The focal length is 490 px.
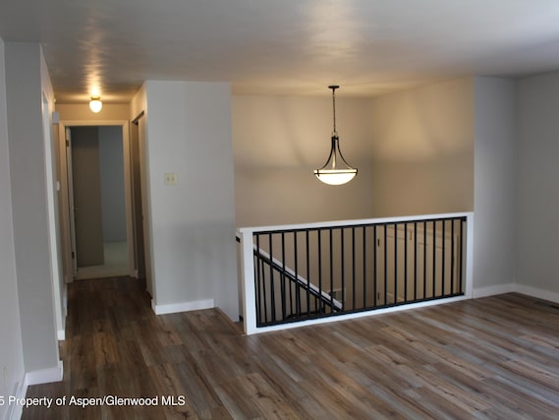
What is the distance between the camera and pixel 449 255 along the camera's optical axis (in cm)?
542

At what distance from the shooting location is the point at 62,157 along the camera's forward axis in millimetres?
6203

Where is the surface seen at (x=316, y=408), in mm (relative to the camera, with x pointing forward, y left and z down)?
(2874, -219, 1163)

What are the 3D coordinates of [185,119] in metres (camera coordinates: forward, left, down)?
(4.80, 0.92, -0.88)

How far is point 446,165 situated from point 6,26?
4.32m

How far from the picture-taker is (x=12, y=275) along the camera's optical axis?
3000 mm

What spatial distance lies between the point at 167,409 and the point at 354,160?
460 cm

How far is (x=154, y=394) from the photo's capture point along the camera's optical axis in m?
3.10

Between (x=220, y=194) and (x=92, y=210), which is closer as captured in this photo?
(x=220, y=194)

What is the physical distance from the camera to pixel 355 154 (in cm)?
675

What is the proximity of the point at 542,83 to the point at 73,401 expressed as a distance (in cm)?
500

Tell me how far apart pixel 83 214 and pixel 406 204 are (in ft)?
15.7

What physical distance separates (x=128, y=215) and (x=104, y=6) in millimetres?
4389

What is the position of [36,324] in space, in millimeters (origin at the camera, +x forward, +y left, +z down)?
(3250, 1602, 752)

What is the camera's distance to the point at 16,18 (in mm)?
2635

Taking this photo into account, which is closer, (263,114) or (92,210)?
(263,114)

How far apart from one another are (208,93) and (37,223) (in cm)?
225

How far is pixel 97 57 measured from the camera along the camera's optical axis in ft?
12.0

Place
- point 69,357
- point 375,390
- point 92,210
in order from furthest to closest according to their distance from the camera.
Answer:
1. point 92,210
2. point 69,357
3. point 375,390

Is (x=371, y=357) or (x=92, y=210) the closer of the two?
(x=371, y=357)

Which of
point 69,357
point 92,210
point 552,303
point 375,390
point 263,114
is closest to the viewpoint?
point 375,390

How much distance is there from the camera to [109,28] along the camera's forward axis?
9.47 ft

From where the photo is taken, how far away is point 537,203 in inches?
200
